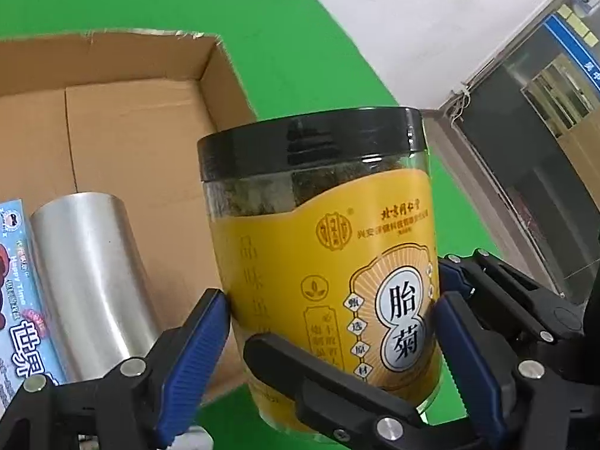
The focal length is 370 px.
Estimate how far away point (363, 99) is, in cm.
64.0
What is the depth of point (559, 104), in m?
1.907
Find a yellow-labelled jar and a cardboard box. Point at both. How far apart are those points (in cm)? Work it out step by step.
Yellow-labelled jar: at (320, 207), depth: about 9.1 cm
Cardboard box: at (37, 121), depth: about 27.3 cm
Gap across the image: about 29.6 cm
Depth gap = 27.3 - 9.1 = 18.2 cm
Total distance = sqrt(gap across the image^2 + depth gap^2) = sqrt(29.6^2 + 18.2^2) = 34.7 cm
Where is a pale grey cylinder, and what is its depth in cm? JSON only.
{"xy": [102, 322], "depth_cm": 17.1}
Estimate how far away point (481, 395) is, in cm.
6.8
